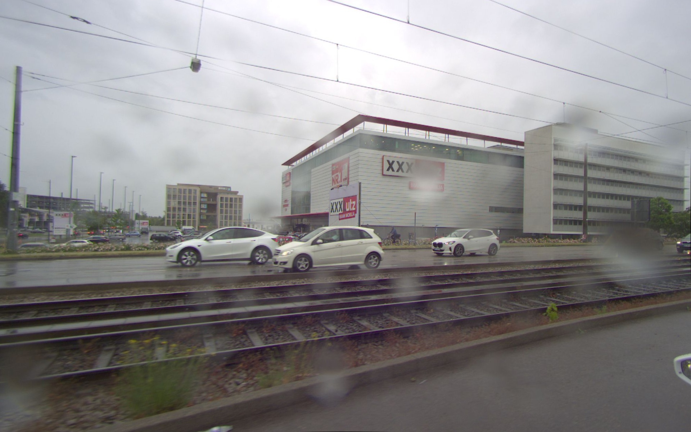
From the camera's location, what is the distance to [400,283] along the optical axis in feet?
34.6

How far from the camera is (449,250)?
2036 cm

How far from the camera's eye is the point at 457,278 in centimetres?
1175

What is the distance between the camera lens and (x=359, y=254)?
43.4ft

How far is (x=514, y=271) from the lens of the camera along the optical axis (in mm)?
13206

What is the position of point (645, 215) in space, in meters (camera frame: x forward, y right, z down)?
(56.63, 47.52, -0.41)

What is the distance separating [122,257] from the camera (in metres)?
21.7

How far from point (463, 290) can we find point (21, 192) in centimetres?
2887

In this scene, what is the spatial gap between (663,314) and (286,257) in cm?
1030

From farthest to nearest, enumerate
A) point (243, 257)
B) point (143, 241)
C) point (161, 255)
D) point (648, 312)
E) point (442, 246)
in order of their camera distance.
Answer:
point (143, 241) > point (161, 255) > point (442, 246) > point (243, 257) > point (648, 312)

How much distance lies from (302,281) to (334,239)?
2.58 m

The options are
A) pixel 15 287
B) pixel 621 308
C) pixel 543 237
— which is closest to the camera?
pixel 621 308

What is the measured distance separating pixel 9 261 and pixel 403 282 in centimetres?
2257

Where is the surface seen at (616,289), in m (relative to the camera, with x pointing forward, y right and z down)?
(9.98, 7.57, 1.91)

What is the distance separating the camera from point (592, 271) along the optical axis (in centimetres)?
1289

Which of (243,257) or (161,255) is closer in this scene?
(243,257)

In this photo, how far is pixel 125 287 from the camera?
9027 mm

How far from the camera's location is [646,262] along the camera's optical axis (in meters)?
17.3

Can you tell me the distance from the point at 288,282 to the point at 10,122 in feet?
82.3

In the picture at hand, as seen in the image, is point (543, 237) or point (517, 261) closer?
point (517, 261)

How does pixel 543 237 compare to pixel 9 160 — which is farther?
pixel 543 237

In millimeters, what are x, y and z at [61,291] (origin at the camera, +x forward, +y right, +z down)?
(8443, -6838, 1669)

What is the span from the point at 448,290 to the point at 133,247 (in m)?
25.2
